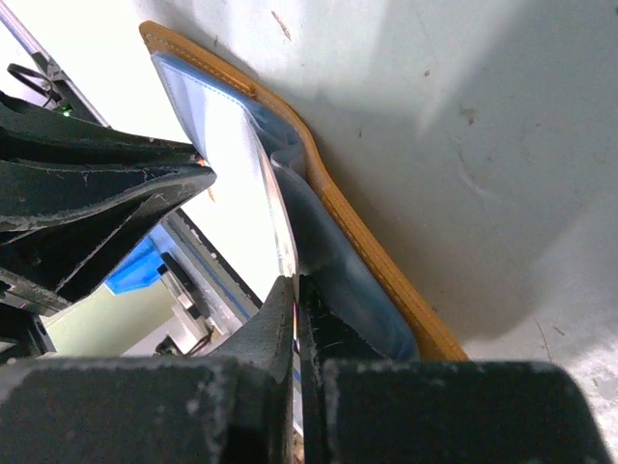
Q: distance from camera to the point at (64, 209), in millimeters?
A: around 112 mm
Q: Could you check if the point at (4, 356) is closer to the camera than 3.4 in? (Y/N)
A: N
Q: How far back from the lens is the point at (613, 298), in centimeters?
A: around 7.0 cm
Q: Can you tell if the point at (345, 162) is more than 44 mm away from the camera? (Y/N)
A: Y
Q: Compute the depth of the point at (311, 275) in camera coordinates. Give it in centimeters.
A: around 13.3 cm
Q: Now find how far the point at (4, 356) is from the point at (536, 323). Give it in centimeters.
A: around 16.2 cm
